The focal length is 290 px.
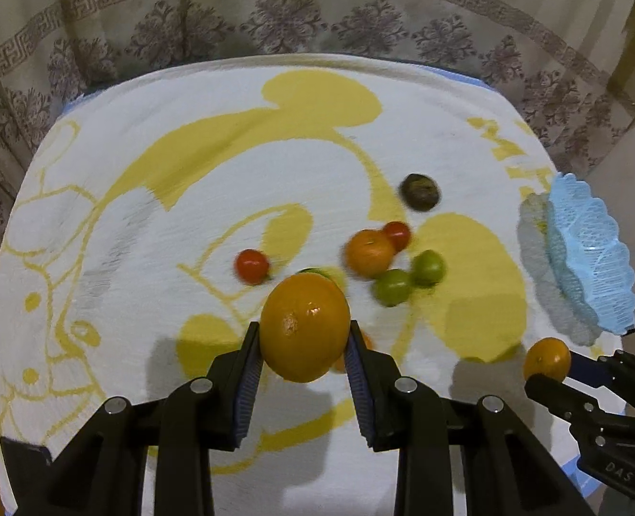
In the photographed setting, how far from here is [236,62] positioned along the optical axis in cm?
34.0

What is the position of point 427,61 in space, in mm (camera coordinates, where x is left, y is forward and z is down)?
(-223, 455, -386)

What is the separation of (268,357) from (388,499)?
18.0cm

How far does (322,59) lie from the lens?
0.36 metres

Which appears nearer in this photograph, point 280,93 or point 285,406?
point 285,406

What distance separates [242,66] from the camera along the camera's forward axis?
346 millimetres

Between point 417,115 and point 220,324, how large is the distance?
0.34 meters

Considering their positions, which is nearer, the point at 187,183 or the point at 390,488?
the point at 390,488

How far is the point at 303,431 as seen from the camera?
0.19m

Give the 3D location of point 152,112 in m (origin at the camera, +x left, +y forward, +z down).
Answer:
(0.199, 0.284, -0.178)

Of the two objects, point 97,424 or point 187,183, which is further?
point 187,183

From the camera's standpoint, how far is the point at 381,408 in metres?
0.07

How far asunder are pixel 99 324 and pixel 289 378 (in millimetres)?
185

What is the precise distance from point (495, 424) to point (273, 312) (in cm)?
8.3

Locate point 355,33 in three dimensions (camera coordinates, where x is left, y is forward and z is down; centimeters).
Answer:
(-7.0, 38.7, -37.9)

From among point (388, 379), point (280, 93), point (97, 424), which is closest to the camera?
point (97, 424)

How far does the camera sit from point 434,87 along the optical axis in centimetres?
37.1

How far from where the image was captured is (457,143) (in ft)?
1.07

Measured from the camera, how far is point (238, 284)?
224 millimetres

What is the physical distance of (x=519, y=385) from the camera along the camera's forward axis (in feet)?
0.70

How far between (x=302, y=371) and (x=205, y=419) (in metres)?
0.05

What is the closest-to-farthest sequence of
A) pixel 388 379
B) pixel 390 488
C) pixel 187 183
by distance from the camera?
pixel 388 379
pixel 390 488
pixel 187 183

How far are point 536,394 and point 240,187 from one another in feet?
0.95
